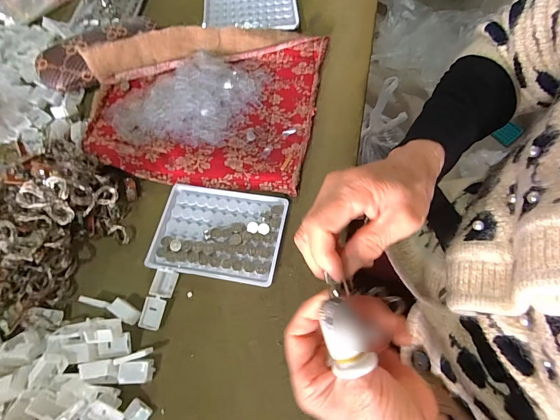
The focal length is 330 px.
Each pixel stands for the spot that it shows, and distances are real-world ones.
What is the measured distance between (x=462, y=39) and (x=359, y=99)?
3.457 ft

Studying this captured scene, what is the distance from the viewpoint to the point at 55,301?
0.34 meters

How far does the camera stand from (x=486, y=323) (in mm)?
234

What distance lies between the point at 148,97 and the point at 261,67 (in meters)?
0.15

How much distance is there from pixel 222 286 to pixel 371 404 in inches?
6.98

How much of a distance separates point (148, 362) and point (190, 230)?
0.13m

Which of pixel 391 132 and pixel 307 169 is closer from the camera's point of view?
pixel 307 169

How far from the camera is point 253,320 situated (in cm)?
31.1

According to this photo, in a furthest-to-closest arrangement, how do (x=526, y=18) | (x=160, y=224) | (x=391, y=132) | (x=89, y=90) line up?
1. (x=391, y=132)
2. (x=89, y=90)
3. (x=160, y=224)
4. (x=526, y=18)

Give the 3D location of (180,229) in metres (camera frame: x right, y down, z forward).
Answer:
(-0.102, 0.021, 0.354)

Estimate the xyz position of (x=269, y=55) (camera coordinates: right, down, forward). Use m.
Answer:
(-0.013, -0.203, 0.432)

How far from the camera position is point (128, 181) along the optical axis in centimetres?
37.7

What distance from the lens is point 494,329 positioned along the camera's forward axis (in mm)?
229

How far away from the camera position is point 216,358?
303 mm

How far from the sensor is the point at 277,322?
1.011 ft

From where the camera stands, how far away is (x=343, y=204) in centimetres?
20.8

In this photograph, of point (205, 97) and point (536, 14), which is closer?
point (536, 14)

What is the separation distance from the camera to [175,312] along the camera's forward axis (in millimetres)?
324

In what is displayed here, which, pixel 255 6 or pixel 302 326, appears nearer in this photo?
pixel 302 326

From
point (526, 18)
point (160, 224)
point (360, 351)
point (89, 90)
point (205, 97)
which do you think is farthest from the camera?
point (89, 90)

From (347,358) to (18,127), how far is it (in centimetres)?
47.2

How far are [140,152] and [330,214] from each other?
27.5cm

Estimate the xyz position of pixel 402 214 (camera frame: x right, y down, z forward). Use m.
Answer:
(0.085, 0.003, 0.217)
